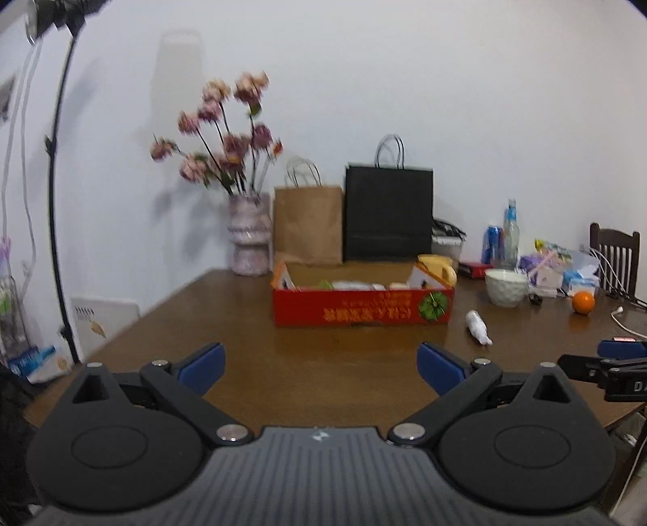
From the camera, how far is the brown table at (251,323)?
52.0 cm.
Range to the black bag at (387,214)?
82.1 cm.
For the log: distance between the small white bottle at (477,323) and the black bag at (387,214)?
44.7 cm.
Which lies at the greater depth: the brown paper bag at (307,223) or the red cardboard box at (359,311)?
The brown paper bag.
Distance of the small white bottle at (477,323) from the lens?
45.7 cm.
